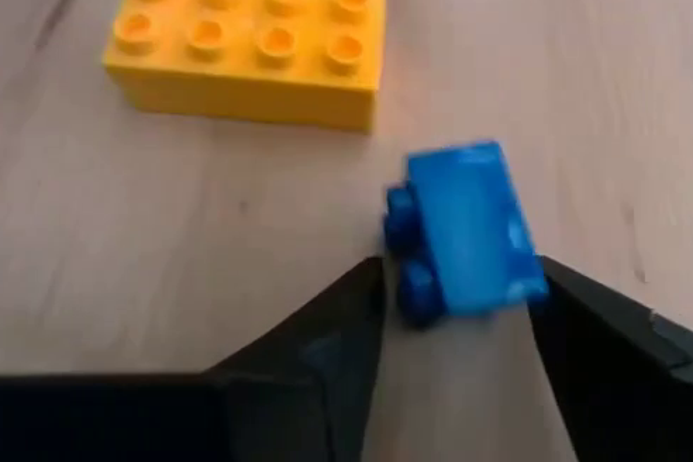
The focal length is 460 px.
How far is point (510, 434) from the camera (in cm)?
10.0
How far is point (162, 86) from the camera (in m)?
0.107
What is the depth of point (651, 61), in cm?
14.3
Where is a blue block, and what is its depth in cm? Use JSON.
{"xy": [468, 242], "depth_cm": 8.6}
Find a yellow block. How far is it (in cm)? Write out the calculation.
Location: (247, 41)
Opposite edges: (112, 32), (382, 62)
Apparent size = √((382 − 112)² + (62 − 32)²) = 272 px
Actual size ≈ 6.0 cm
Depth = focal length × actual size ÷ apparent size = 460 × 6.0 ÷ 272 = 10.1 cm
